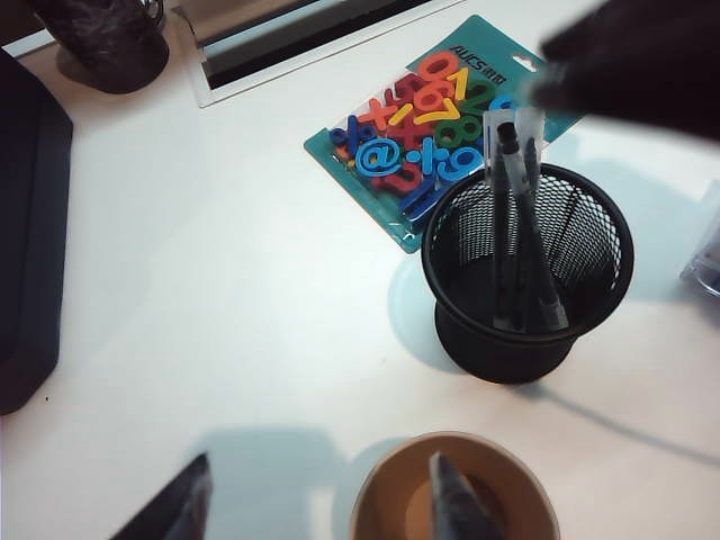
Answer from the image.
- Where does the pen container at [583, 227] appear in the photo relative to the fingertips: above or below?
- In the photo, the pen container at [583, 227] is above the fingertips.
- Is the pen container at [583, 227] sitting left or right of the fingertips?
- For the pen container at [583, 227], it's right.
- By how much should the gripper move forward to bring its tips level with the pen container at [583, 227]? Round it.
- Looks like 7 inches.
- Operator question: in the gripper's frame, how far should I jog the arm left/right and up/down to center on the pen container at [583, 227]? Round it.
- Go 4 inches right and 1 inch down.
